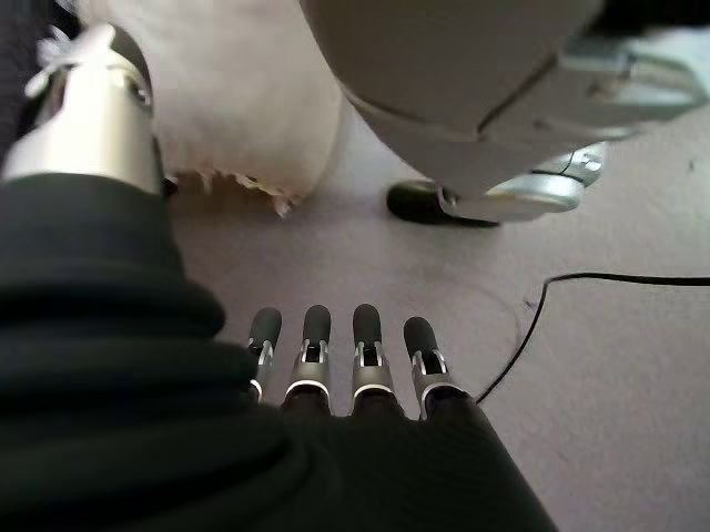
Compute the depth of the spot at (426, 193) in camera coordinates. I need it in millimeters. The spot at (426, 193) sits about 546 mm away.
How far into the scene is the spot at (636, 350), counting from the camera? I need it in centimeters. 56 cm, roughly.
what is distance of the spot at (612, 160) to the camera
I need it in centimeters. Approximately 52 cm.
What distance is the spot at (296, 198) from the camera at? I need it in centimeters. Roughly 59 cm from the viewpoint.
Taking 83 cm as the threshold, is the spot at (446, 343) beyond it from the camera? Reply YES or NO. NO.
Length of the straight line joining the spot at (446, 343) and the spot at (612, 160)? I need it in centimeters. Straight line: 36 cm.
